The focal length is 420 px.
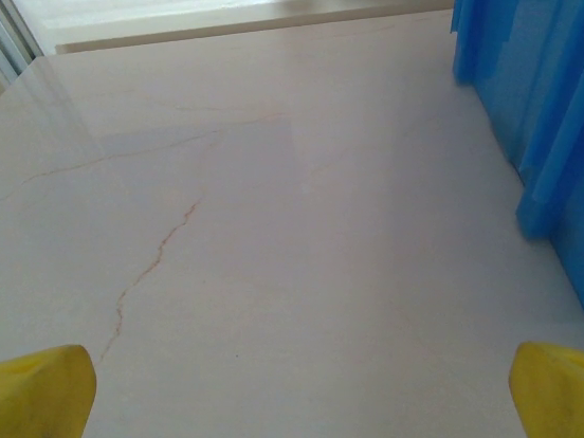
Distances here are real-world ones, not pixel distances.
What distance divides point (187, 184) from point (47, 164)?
0.115 metres

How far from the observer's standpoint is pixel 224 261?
21.0 cm

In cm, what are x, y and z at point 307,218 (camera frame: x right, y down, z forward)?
(0.8, 0.0, 22.1)

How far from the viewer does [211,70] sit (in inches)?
13.74

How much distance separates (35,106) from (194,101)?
14.5cm

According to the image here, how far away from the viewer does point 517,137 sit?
8.28 inches

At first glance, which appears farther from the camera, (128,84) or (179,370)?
(128,84)

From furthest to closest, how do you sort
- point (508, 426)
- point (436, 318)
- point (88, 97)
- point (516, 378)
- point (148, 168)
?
point (88, 97), point (148, 168), point (436, 318), point (508, 426), point (516, 378)

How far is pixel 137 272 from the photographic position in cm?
21.3

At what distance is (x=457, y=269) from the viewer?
0.619 ft

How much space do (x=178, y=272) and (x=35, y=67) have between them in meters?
0.324

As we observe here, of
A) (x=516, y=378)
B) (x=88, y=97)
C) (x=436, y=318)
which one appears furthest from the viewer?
(x=88, y=97)

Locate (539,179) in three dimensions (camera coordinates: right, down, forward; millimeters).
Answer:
(101, -16, 168)

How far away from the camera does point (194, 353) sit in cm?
17.8

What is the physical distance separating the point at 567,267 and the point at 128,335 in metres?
0.195

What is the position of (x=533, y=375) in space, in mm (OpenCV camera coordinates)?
(50, 32, 85)

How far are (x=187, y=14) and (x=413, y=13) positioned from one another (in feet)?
0.725

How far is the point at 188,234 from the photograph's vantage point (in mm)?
225

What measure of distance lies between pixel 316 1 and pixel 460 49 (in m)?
0.192

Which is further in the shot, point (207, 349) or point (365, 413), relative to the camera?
point (207, 349)

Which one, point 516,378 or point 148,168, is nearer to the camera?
point 516,378

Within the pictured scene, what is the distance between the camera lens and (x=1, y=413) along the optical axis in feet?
0.225

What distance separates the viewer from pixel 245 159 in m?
0.262
